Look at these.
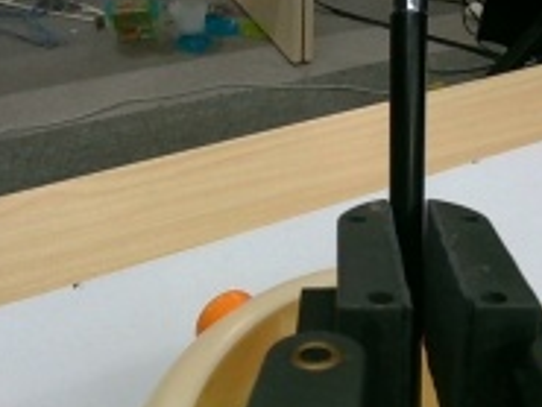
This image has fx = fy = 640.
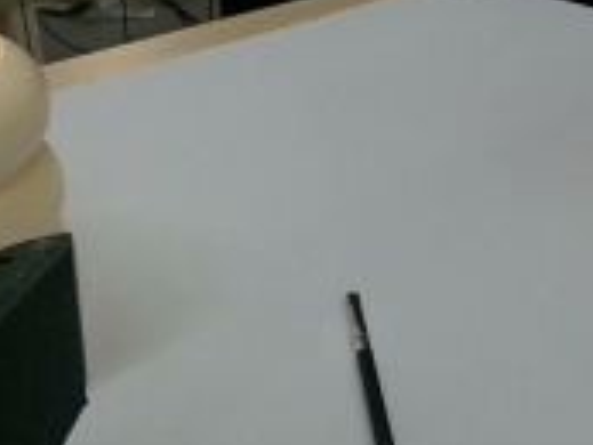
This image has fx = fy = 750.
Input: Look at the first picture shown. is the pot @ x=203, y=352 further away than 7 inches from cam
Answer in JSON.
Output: {"answer": false}
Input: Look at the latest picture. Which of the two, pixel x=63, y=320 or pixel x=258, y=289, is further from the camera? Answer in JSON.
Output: {"answer": "pixel x=258, y=289"}
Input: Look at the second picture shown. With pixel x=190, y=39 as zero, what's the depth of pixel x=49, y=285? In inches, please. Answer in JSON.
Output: {"answer_in": -19.3}
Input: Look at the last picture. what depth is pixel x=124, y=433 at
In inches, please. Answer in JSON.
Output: {"answer_in": 9.2}
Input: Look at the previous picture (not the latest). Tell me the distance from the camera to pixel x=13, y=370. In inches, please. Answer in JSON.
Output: {"answer_in": 9.4}
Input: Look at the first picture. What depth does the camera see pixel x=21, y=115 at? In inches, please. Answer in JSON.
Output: {"answer_in": 60.0}
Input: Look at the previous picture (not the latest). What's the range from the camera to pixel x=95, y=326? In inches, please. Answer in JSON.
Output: {"answer_in": 9.9}
